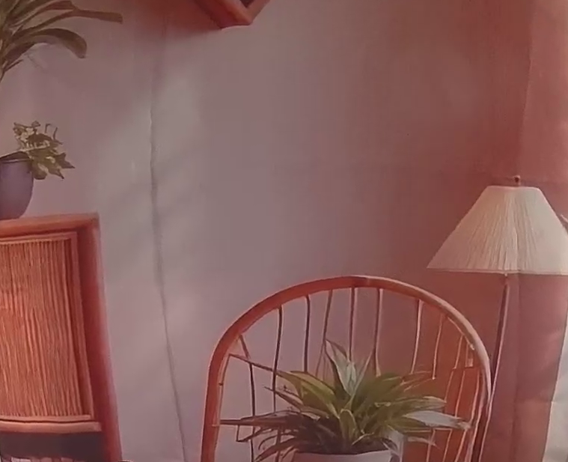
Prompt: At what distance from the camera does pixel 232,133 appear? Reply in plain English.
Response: The distance from the camera to pixel 232,133 is 71.1 cm.

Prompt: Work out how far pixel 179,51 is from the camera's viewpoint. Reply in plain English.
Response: Seen from the camera, pixel 179,51 lies at a depth of 70.0 cm.

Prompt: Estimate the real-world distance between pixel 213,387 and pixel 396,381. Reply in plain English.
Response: Measured point to point, pixel 213,387 and pixel 396,381 are 25.3 cm apart.

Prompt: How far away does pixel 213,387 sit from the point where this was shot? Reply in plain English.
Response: Pixel 213,387 has a depth from the camera of 73.5 cm.

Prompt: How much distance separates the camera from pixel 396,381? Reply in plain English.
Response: In this image, the depth of pixel 396,381 is roughly 74.4 cm.

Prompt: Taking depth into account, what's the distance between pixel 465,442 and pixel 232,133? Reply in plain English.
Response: The vector from pixel 465,442 to pixel 232,133 has a length of 55.4 cm.

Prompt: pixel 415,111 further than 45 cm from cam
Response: Yes.

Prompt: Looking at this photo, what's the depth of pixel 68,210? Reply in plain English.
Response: Measured from the camera, pixel 68,210 is 70.4 cm away.

